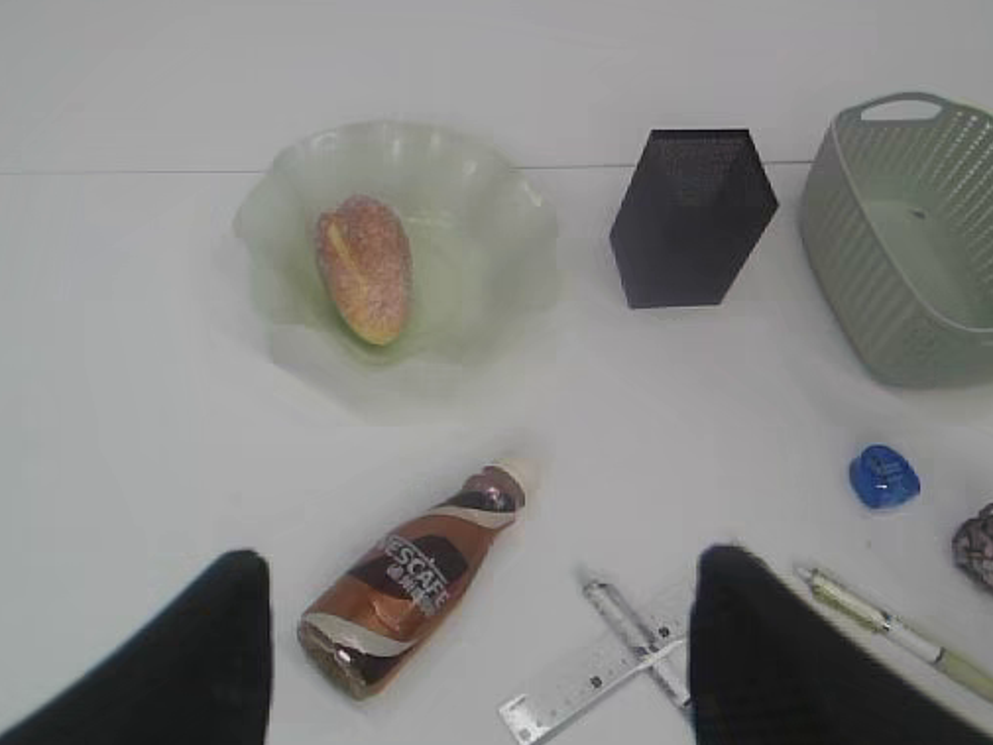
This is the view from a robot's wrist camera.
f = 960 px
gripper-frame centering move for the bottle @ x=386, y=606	4.5 centimetres left, 22.5 centimetres down
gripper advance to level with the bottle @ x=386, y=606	32.2 centimetres
